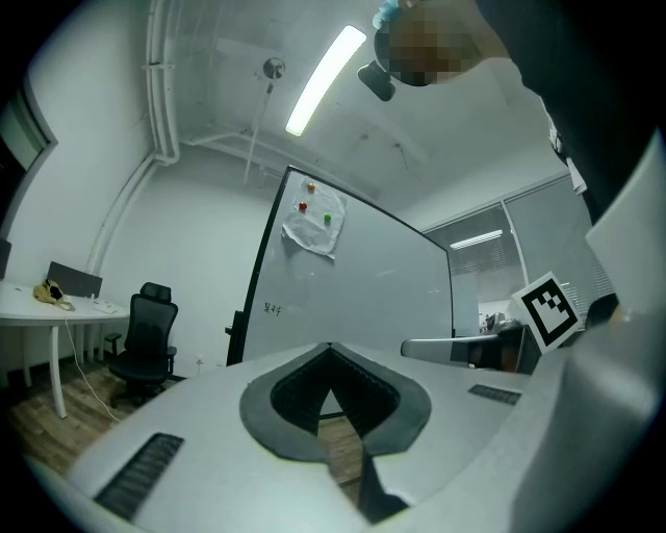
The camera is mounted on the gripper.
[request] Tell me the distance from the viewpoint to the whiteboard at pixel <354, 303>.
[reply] 553 millimetres
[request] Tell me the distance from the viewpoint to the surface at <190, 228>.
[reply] 1623 millimetres
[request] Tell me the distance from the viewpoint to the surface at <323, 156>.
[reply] 2375 millimetres
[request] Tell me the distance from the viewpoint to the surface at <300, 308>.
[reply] 461 millimetres
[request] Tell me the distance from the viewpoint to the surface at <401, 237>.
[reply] 782 millimetres
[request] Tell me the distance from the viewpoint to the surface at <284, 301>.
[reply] 444 millimetres
